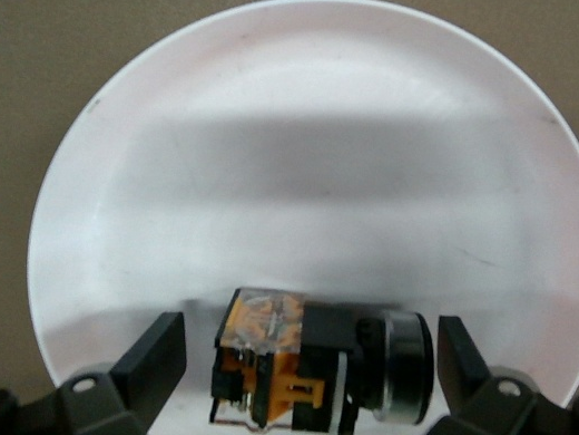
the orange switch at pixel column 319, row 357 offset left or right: Right 0.3 cm
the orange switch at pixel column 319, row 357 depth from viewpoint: 12.8 cm
